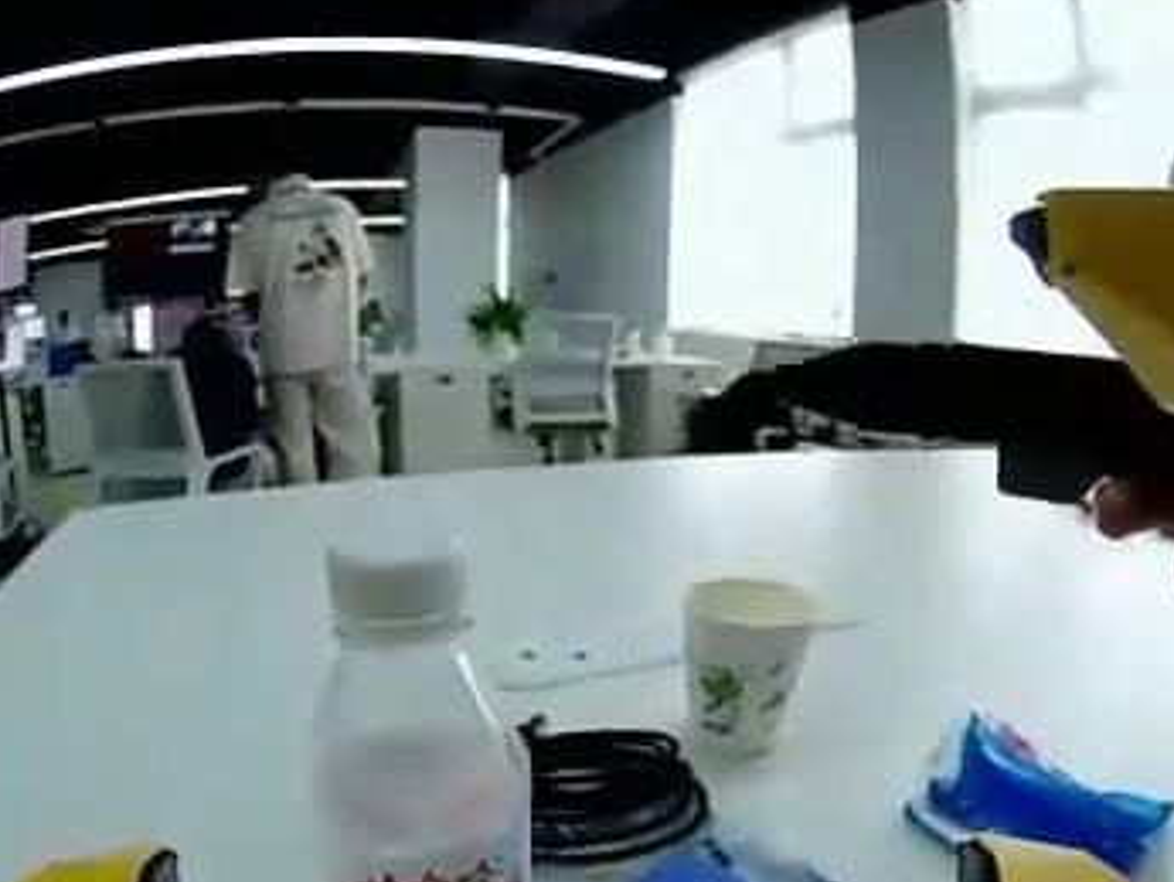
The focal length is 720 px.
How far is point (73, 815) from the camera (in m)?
0.29
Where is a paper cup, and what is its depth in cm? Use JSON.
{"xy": [750, 658], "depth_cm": 34.9}
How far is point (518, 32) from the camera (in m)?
3.47
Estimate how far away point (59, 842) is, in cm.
27.2
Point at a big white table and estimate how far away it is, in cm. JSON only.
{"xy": [171, 733], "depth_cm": 37.3}
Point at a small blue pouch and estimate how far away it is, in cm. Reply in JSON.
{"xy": [1036, 791], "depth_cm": 27.7}
